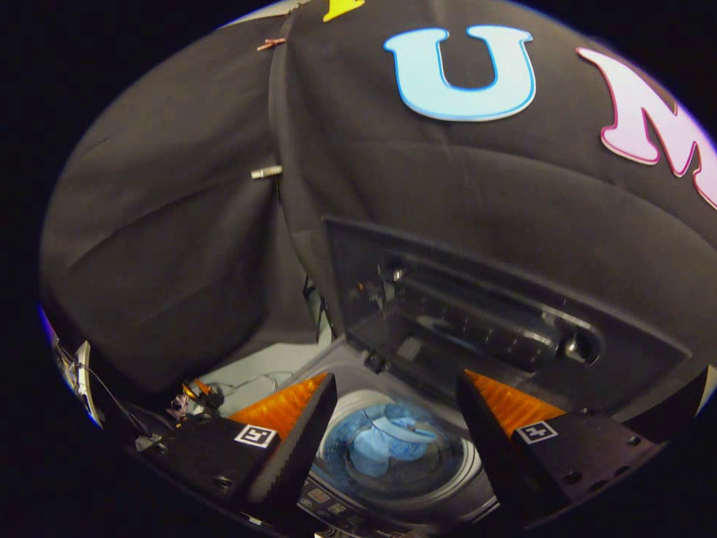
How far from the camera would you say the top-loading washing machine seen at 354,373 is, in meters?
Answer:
0.299
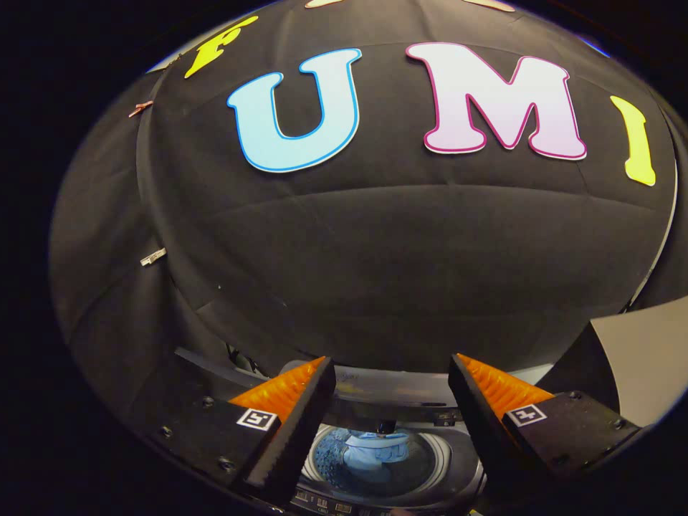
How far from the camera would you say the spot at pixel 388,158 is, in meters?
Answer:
0.389
